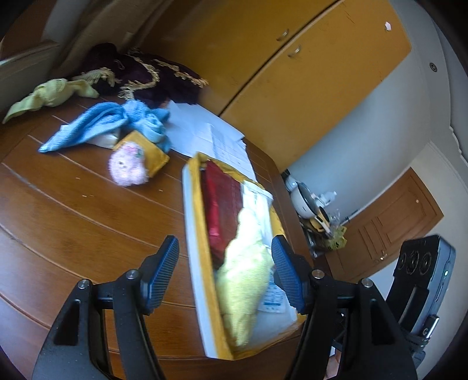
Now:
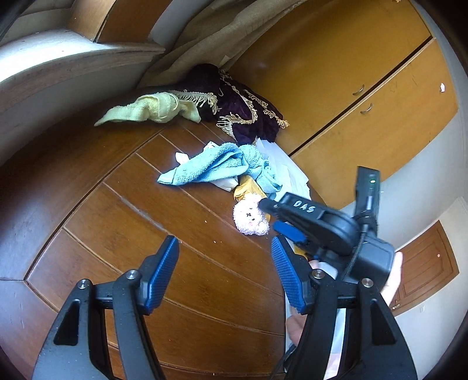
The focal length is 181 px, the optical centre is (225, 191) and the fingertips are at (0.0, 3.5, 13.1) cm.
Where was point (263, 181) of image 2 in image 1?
[146, 129]
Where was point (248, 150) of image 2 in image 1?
[129, 105]
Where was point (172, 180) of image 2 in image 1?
[48, 147]
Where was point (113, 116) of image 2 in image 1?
[12, 111]
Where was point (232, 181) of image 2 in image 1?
[110, 137]
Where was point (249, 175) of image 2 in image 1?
[135, 129]
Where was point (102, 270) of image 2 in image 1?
out of view
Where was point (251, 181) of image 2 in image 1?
[136, 133]
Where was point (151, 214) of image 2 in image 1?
[28, 179]
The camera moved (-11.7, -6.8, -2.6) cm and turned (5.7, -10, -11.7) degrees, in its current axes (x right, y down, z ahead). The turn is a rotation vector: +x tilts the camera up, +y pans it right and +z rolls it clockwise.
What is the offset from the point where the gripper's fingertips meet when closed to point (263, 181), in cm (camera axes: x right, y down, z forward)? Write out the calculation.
Same point in image 1: (146, 129)
Lens distortion: too large to triangulate
Depth ~ 28.6 cm
Right of the camera ~ 6.2 cm
Down from the camera ~ -1.7 cm
From the fingertips = (right, down, depth) - fingertips = (6.2, -1.7, 28.6) - (0.0, 3.5, 13.1) = (6.2, -5.2, 15.5) cm
Between the fingers? no
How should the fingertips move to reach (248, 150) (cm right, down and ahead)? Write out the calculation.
Same point in image 1: (129, 105)
Lens distortion: too large to triangulate
Depth ~ 28.9 cm
Right of the camera ~ 3.8 cm
Down from the camera ~ -6.7 cm
From the fingertips = (right, down, depth) - fingertips = (3.8, -6.7, 28.9) - (0.0, 3.5, 13.1) = (3.8, -10.2, 15.8) cm
Between the fingers? no
